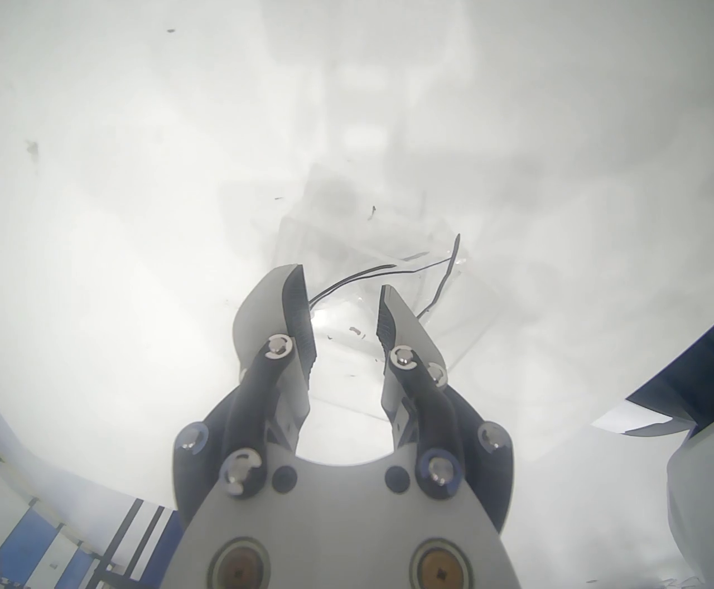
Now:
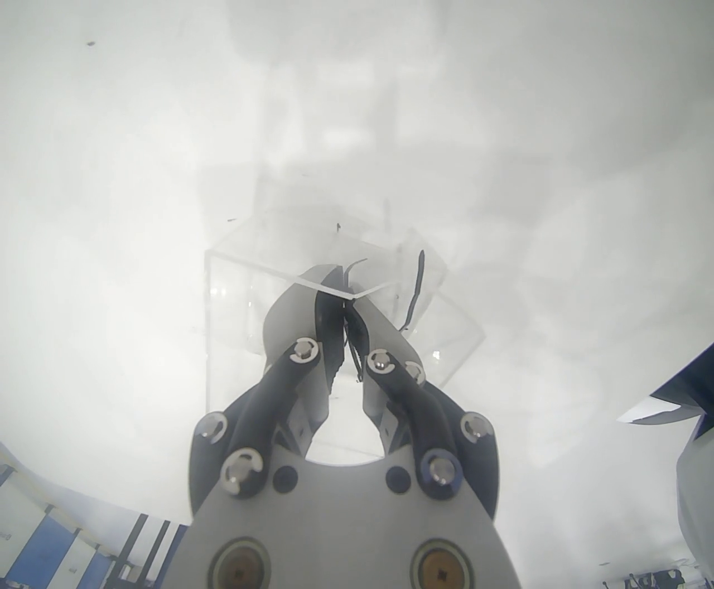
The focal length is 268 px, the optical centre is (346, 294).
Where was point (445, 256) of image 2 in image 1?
[463, 243]
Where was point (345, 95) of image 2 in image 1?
[395, 102]
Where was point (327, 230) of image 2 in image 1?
[365, 213]
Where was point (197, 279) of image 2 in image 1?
[243, 251]
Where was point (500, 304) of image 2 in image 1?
[507, 290]
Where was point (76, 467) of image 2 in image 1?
[78, 442]
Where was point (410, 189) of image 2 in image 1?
[439, 183]
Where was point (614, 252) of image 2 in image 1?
[606, 250]
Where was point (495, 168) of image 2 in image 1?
[509, 170]
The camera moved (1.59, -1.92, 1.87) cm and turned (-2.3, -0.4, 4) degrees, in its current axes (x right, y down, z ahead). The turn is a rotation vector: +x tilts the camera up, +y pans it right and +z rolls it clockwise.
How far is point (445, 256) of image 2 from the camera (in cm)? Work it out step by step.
Same point in image 1: (463, 243)
Lens distortion: small
With the camera's turn undone = (463, 243) rotated by (2.3, 0.4, -4) degrees = (462, 223)
Parallax in y = 223 - 256 = -33 px
Pixels from centre = 223 - 294 = -71 px
Depth = (focal length · move down - pixels from centre · move ahead) / parallax = (268 · (-1.92) - (-71) · 1.87) / (-33) = (-514.56 - (-132.77)) / (-33) = -381.79 / (-33) = 11.6 cm
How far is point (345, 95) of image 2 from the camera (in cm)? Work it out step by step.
Same point in image 1: (395, 102)
Lens distortion: small
With the camera's turn undone = (395, 102) rotated by (2.3, 0.4, -4) degrees = (384, 82)
Parallax in x = 384 - 345 = 39 px
Pixels from centre = 384 - 346 = 38 px
Depth = (focal length · move right - pixels from centre · move ahead) / parallax = (268 · 1.59 - 38 · 1.87) / 39 = (426.12 - 71.06) / 39 = 355.06 / 39 = 9.1 cm
